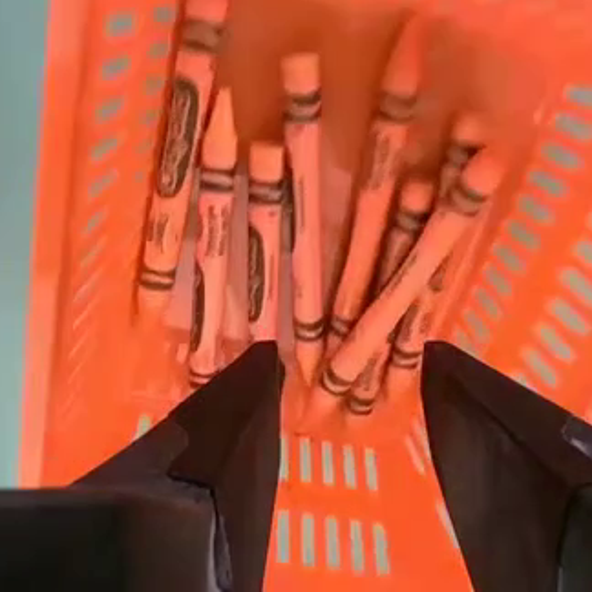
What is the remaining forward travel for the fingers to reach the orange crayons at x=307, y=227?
About 45 millimetres
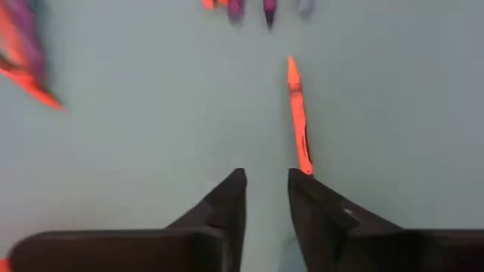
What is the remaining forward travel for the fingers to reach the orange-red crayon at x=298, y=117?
About 63 millimetres
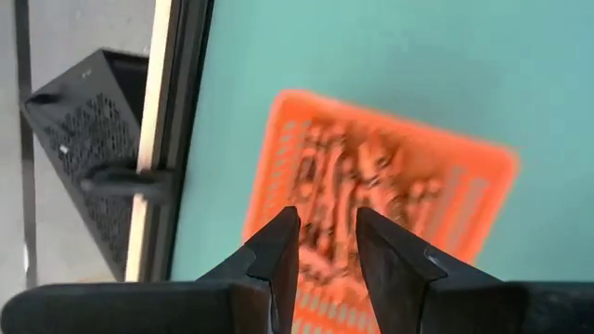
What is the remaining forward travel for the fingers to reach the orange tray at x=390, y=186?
About 74 millimetres
